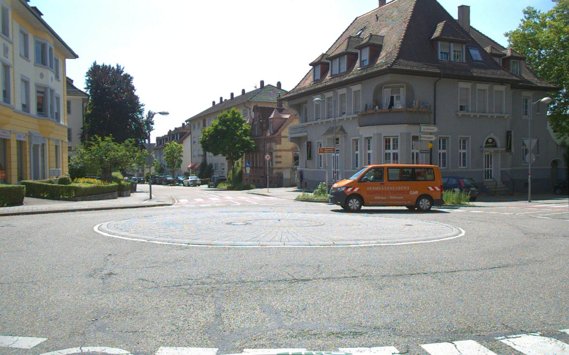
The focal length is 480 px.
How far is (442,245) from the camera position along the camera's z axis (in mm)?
9485

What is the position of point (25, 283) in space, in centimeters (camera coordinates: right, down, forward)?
(-356, 140, 647)

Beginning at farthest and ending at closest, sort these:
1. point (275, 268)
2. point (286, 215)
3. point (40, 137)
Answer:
1. point (40, 137)
2. point (286, 215)
3. point (275, 268)

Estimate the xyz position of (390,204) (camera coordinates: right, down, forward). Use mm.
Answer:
(4260, 1204, 20106)

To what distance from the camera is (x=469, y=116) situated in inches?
1395

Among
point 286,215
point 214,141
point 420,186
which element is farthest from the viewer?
point 214,141

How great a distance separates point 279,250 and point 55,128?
33.2m

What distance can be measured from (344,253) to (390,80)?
2600 cm

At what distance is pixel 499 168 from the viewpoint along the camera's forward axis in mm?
36900

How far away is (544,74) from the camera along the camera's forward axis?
46747 millimetres

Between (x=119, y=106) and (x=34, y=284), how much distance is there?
164 ft

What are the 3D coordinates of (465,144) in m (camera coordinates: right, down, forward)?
(13.18, -2.13, 35.72)

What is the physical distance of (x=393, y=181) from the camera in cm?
2012

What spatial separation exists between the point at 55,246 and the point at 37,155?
27.5m

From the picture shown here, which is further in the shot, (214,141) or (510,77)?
(214,141)

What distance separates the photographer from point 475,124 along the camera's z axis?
1408 inches

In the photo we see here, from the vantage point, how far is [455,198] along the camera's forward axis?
24.1m

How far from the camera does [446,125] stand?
113ft

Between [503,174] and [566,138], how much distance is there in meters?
19.1

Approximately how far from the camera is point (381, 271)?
6.97 m

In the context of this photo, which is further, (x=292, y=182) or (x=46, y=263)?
(x=292, y=182)

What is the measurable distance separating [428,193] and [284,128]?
33.8 meters

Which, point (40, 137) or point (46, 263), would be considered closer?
point (46, 263)
